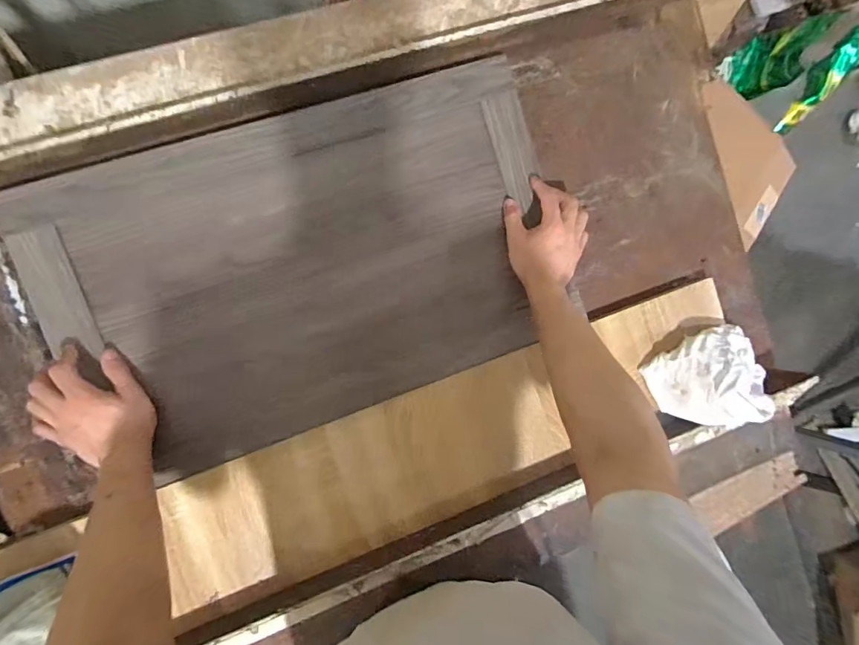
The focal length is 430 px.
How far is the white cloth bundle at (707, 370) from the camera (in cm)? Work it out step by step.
Edge pixels: (657, 407), (755, 357)
Physical size ~ 15.7 cm
Apparent size = sqrt((755 - 657)**2 + (407 - 357)**2) = 110 px
Depth = focal length * physical size / apparent size = 430 * 15.7 / 110 = 61.4 cm
